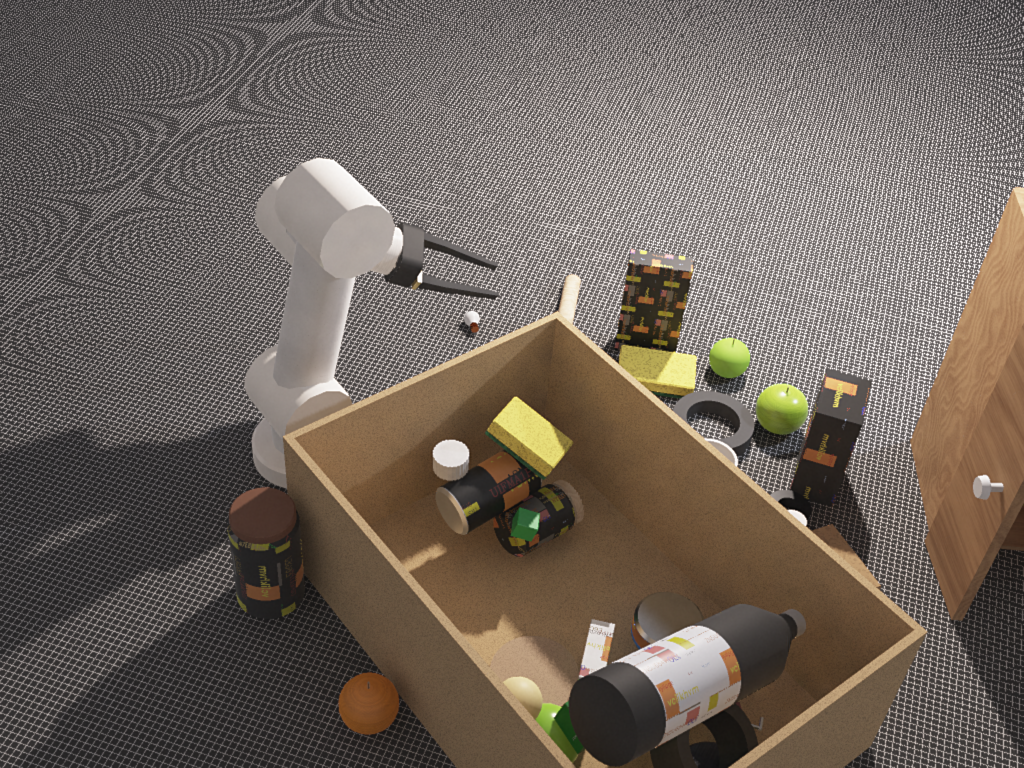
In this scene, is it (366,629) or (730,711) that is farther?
(366,629)

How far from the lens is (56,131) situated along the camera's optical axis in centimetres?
221.8

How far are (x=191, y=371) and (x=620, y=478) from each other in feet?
2.100

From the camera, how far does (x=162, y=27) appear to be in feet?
8.236

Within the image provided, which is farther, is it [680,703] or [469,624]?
[469,624]

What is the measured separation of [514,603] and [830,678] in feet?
1.249

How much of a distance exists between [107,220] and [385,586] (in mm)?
1003

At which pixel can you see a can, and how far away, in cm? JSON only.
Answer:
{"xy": [485, 492], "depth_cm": 151.6}

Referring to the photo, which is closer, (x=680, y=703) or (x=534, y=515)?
(x=680, y=703)

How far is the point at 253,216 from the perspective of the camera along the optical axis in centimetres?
207.5

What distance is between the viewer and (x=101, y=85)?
2.338m

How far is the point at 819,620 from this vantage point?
1.399 metres

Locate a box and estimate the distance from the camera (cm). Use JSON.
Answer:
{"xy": [830, 437], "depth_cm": 161.2}

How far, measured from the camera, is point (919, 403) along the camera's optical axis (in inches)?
72.89

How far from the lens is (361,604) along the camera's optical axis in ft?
4.660

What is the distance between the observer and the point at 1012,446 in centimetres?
141.2

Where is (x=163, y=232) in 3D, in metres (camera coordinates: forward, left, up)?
(2.028, 0.563, 0.245)

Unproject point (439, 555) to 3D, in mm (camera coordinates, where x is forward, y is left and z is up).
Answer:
(1582, 91, -216)

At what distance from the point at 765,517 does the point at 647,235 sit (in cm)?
81.1
